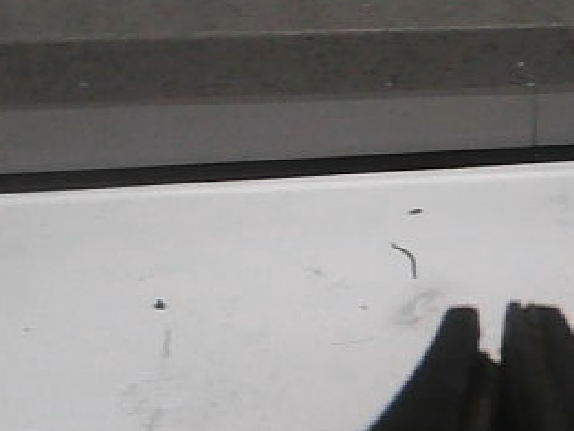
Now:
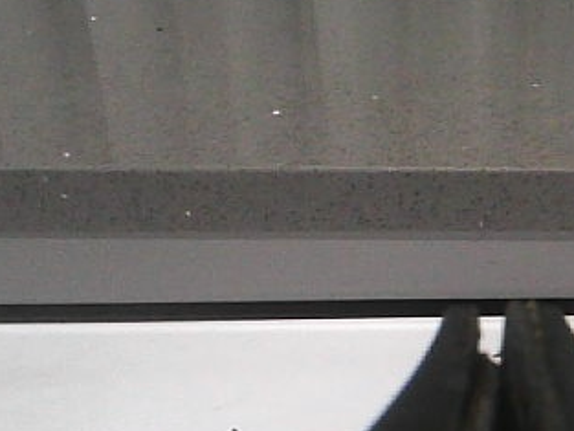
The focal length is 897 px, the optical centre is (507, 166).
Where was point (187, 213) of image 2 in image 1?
[83, 84]
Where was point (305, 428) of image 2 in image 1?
[228, 297]
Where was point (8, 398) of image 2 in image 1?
out of view
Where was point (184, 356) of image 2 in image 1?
[98, 229]
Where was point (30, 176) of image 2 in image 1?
out of view
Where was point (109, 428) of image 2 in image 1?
[30, 308]
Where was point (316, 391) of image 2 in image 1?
[236, 259]
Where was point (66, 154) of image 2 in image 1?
out of view
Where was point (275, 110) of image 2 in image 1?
out of view
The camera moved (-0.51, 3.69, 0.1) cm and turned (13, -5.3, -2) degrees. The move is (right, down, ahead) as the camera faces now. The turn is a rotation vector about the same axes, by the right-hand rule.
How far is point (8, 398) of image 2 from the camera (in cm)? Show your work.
Same point in image 1: out of view, so can't triangulate
Estimated depth ≈ 45.7 cm
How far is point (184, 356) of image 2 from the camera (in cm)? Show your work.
Same point in image 1: (98, 229)
Lens distortion: small
With the camera's turn undone = (98, 229) rotated by (-13, 5.3, 2) degrees = (175, 421)
Parallax in y = 421 − 356 = 65 px
Pixels from centre = 421 − 166 = 255 px
Depth = (focal length × move down − pixels from centre × move ahead) ÷ parallax = (897 × 3.69 − 255 × 0.1) ÷ 65 = (3309.93 − 25.5) ÷ 65 = 3284.43 ÷ 65 = 50.5 cm
